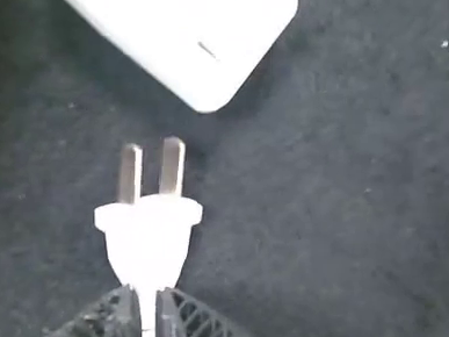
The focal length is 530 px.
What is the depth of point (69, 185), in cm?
12.6
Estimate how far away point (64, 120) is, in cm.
12.4
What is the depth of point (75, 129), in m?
0.125
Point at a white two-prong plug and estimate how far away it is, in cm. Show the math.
Pixel: (146, 229)
Edges: (95, 224), (186, 255)
Apparent size = sqrt((186 - 95)**2 + (255 - 224)**2) = 96 px
Actual size ~ 2.2 cm
Distance from the camera = focal length * actual size / apparent size = 530 * 2.2 / 96 = 12.1 cm
